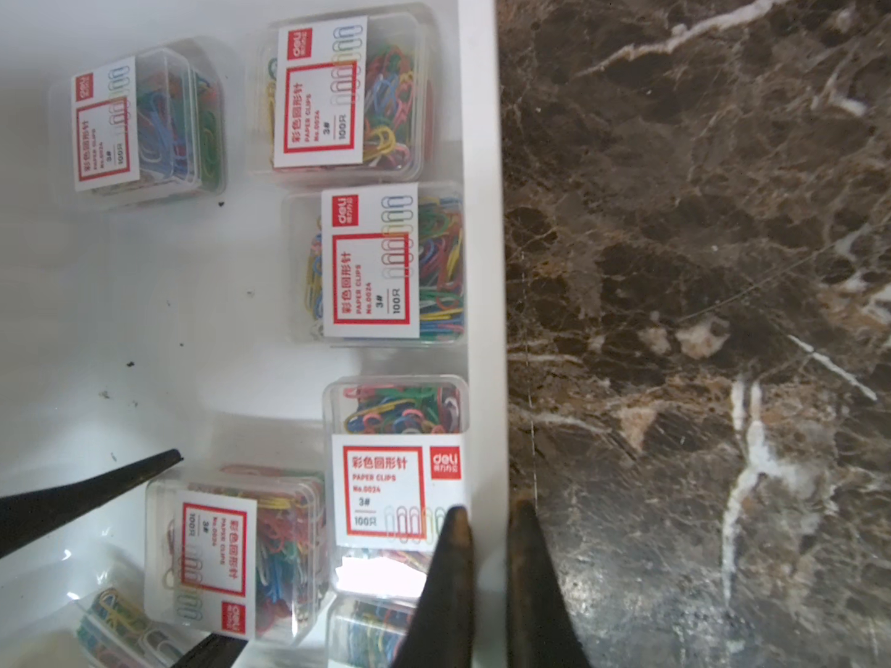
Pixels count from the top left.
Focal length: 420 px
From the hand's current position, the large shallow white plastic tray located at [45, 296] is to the left.
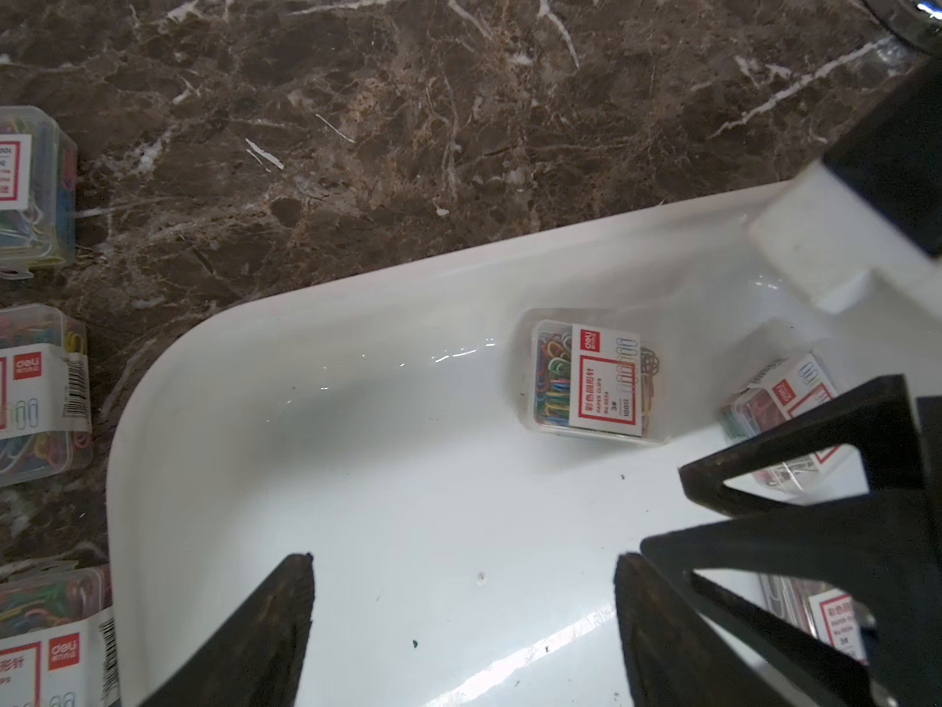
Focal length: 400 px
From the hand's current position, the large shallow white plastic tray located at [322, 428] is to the left.
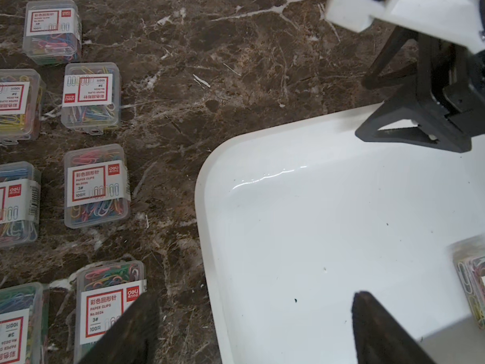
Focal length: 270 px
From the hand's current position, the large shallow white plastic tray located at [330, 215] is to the right.
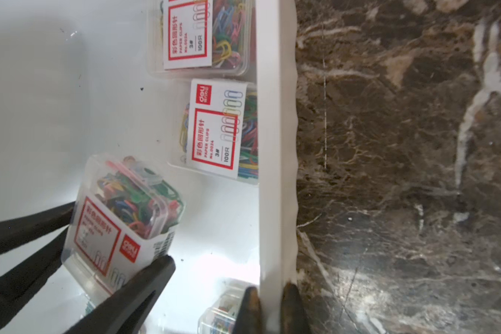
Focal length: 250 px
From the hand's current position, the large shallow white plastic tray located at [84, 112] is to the left.
